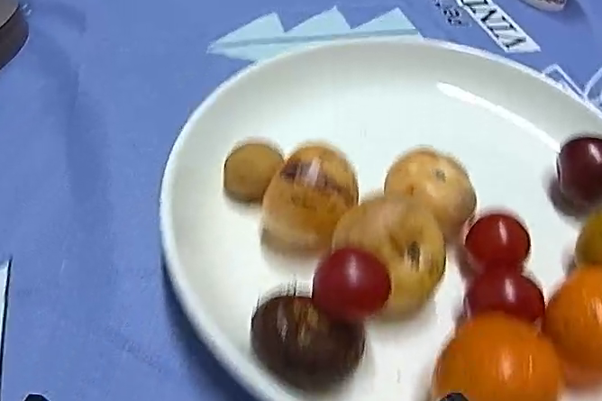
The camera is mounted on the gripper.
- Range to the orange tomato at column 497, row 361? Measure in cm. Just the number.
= 16.2
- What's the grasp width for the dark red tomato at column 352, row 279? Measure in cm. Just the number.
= 2.7
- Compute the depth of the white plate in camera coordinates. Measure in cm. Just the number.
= 30.9
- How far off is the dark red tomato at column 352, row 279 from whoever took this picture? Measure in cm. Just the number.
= 18.3
